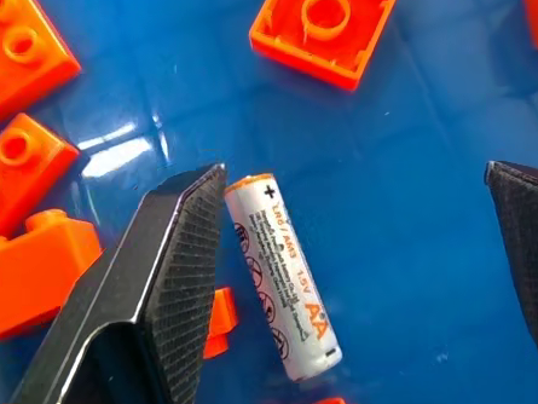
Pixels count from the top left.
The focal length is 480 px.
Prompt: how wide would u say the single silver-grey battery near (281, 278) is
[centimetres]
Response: Around 1.4 cm, I'd say.

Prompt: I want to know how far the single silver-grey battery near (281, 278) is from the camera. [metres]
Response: The depth is 0.114 m.

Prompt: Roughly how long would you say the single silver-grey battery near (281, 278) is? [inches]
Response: Somewhere around 1.9 in.

